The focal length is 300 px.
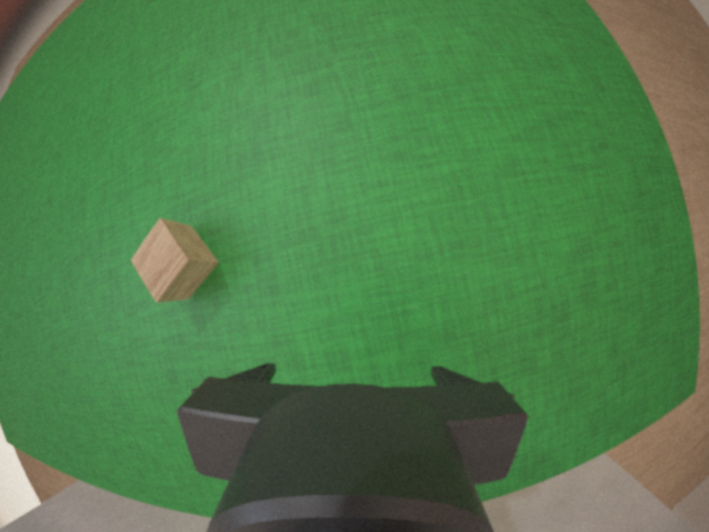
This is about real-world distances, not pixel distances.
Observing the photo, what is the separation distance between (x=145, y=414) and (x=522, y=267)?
0.399 meters

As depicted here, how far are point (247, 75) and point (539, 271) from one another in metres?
0.322

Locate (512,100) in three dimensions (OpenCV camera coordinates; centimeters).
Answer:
(14.2, -15.2, 21.8)

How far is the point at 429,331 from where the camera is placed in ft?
0.717

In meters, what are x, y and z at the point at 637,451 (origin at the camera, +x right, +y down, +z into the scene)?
(1.446, 0.908, 0.814)

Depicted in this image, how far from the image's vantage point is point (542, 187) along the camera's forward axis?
0.213m

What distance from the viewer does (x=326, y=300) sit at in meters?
0.228

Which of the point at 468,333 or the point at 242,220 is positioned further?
the point at 242,220

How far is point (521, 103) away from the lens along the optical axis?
0.217 metres

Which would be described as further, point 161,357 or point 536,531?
point 536,531

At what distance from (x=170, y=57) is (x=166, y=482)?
0.518 metres

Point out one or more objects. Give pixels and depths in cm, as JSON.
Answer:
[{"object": "block", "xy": [172, 261], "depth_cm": 19.7}]

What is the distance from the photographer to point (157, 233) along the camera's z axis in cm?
20.0

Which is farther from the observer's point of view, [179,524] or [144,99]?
[179,524]

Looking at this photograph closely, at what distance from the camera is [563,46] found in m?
0.212

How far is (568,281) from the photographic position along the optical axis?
207mm

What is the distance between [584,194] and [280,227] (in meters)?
0.267

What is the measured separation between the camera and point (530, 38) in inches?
8.53
